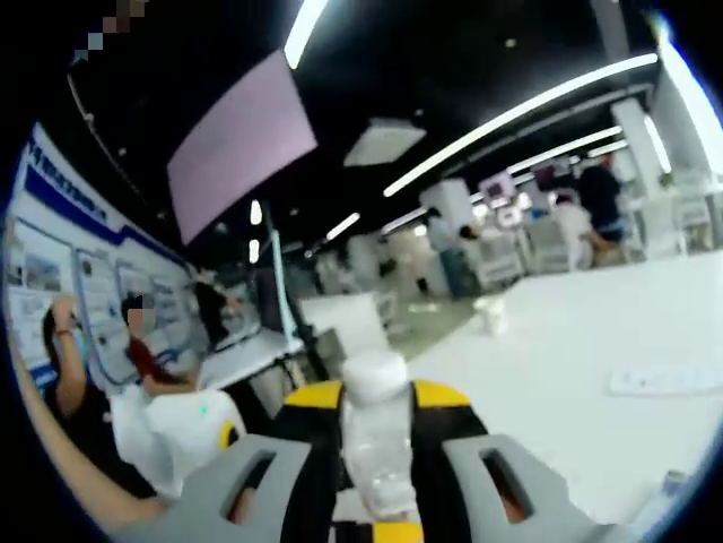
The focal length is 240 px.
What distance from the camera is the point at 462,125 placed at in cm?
307.2

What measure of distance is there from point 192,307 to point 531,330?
4802 millimetres

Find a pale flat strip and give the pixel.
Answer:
(667,381)

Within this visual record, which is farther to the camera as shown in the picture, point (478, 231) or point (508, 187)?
point (508, 187)

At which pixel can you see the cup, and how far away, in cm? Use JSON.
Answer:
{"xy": [490, 317], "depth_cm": 51.9}

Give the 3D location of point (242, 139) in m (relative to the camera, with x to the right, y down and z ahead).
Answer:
(-0.322, -0.337, 0.459)

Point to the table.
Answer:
[588, 351]

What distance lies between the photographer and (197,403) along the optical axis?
0.09 metres

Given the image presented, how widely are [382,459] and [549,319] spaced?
569 millimetres

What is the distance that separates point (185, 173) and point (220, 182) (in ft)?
0.71

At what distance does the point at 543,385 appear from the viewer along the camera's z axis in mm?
279

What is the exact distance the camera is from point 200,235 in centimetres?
59.1

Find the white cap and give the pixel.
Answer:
(374, 373)

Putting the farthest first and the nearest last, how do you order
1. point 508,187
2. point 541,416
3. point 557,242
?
1. point 508,187
2. point 557,242
3. point 541,416

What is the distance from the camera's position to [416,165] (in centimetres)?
420.4

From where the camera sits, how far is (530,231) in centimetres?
217.5

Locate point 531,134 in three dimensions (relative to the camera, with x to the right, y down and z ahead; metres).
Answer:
(3.256, -2.923, 3.493)

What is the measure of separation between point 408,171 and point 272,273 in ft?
14.57

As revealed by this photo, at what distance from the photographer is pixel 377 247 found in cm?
482.9

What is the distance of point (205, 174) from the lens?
0.52 metres
